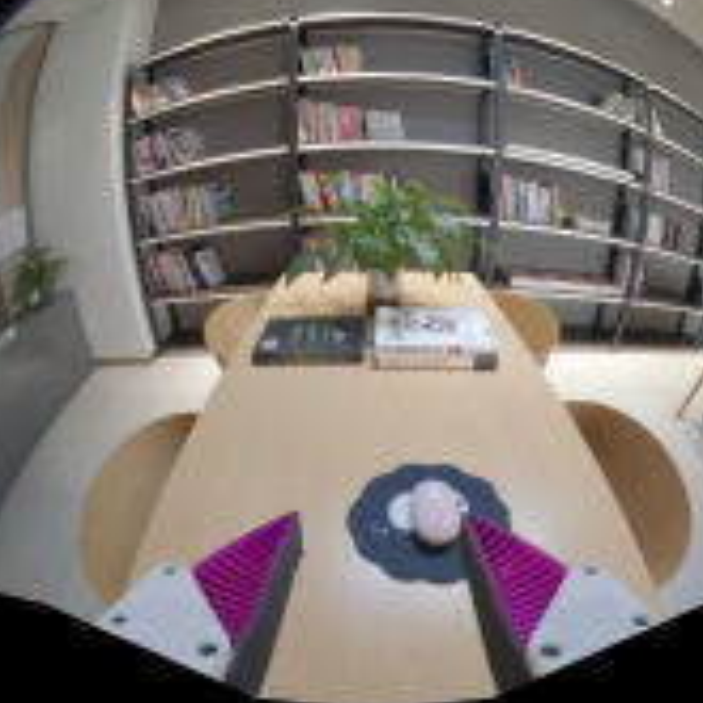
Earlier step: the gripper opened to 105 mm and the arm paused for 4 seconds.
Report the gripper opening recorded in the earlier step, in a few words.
105 mm

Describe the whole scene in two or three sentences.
A gripper with two purple-lined fingers reaches over a light wooden table, where a small pale pink rounded object sits on a dark scalloped mat. Books and a leafy green plant stand farther back on the table, with wooden chairs along its sides. Tall shelves holding more books line the grey wall behind.

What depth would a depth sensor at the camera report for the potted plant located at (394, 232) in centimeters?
82.1 cm.

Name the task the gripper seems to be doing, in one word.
Grasping

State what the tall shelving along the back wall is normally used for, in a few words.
Storing and displaying books.

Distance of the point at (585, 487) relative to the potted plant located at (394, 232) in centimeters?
65.6 cm.

